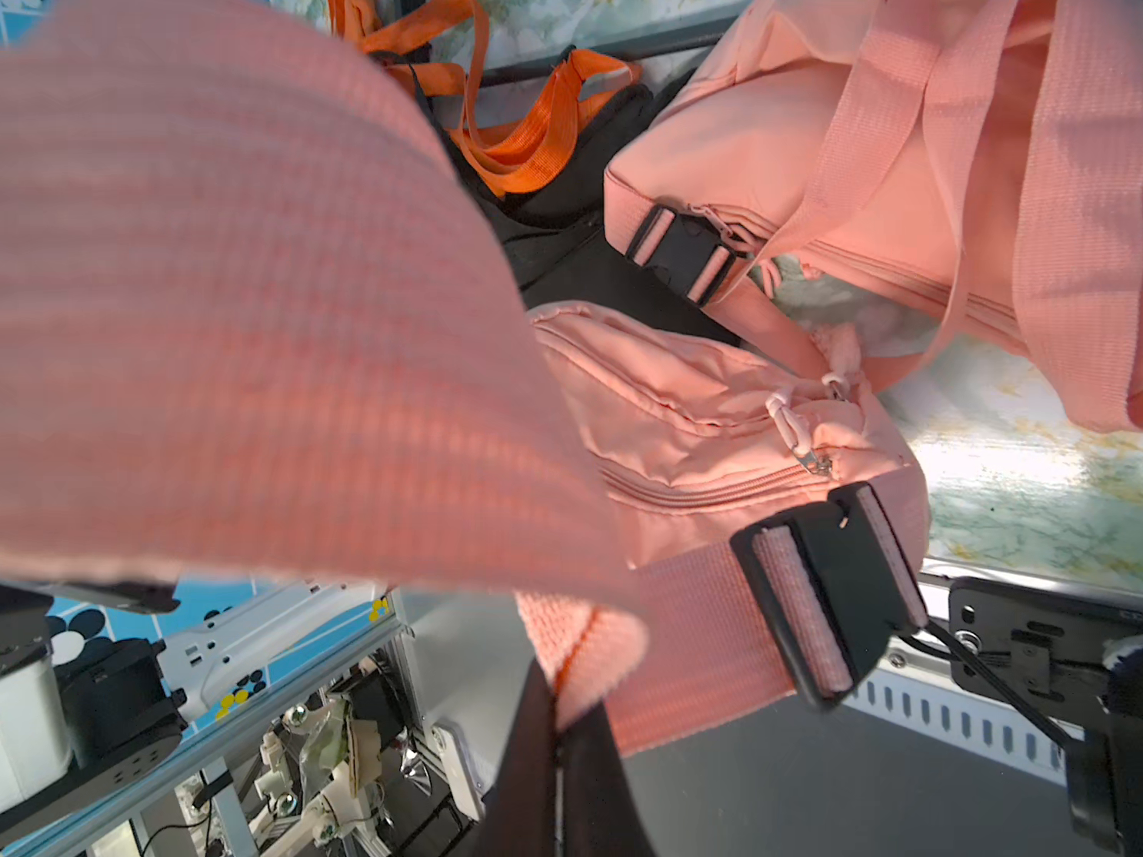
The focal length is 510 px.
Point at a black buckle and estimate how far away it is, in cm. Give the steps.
Pixel: (682, 255)
Edge pixels: (643, 219), (723, 280)
Size in pixels = sqrt((723 - 643)^2 + (280 - 219)^2) = 101 px
Actual size: about 6.9 cm
Distance = focal length * actual size / size in pixels = 510 * 6.9 / 101 = 34.8 cm
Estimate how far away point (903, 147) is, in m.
0.258
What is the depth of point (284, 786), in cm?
105.8
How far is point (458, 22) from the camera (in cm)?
47.9
